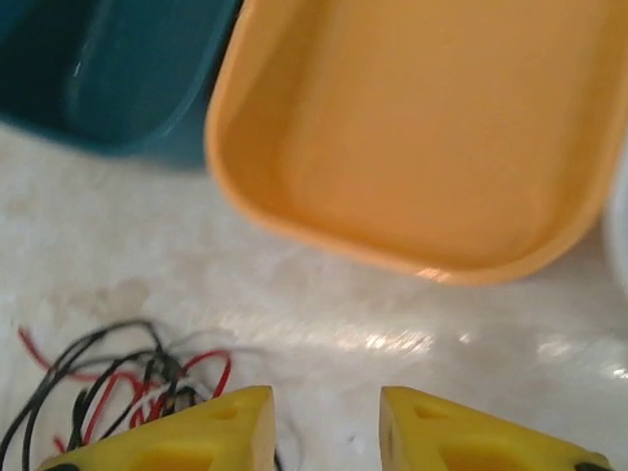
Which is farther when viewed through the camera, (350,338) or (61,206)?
(61,206)

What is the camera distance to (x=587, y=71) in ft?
0.755

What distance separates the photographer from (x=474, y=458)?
2.85 inches

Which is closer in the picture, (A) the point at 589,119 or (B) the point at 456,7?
(A) the point at 589,119

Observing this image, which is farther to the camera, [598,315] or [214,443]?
[598,315]

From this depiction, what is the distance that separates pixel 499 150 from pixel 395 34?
0.086m

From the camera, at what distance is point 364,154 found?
0.265 m

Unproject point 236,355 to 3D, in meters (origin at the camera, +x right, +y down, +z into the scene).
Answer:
(-0.041, 0.064, 0.276)

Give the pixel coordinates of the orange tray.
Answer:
[453,71]

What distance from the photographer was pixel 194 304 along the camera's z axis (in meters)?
0.289

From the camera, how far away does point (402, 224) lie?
253 mm

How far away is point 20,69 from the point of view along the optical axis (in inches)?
12.11

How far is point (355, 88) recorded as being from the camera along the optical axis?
272 millimetres

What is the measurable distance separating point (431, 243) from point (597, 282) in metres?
0.075

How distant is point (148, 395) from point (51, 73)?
0.695 feet

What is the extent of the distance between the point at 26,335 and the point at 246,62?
228 mm

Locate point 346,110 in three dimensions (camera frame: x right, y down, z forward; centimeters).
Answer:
(1.7, -6.7, 27.2)

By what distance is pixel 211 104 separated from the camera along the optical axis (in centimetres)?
22.6
